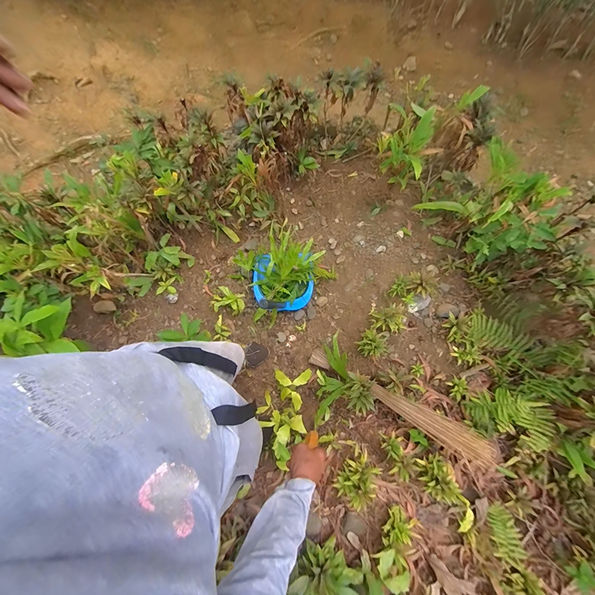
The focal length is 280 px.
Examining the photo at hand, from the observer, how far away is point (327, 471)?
1199 millimetres

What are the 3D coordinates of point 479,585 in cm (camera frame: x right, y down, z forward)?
(69.0, 109.1, 105.5)

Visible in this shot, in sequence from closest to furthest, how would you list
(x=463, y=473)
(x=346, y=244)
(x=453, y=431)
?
(x=453, y=431), (x=463, y=473), (x=346, y=244)

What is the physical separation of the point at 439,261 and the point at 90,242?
1.802m

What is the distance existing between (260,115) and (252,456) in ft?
4.336

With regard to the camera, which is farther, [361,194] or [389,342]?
[361,194]

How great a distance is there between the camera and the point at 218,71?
84.95 inches

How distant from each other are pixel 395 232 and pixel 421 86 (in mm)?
702

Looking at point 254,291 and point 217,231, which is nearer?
point 254,291

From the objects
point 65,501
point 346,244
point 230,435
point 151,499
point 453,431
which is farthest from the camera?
point 346,244

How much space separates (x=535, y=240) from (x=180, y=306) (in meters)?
1.536

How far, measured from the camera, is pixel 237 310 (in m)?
1.373

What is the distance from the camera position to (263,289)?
4.509 feet

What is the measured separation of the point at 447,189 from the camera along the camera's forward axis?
1301 mm

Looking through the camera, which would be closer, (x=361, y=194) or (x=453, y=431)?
(x=453, y=431)

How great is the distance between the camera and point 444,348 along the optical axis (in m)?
1.264

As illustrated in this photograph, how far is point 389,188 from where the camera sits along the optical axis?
1458 millimetres

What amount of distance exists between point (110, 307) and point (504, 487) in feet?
6.397

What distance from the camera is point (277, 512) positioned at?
483 mm

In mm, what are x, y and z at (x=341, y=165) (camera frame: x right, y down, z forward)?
(264, -799, 1689)

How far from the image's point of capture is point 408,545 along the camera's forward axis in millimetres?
1061

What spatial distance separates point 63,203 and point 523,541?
7.690 ft

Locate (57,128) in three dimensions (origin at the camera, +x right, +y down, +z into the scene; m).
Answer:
(-1.655, -1.169, 1.923)
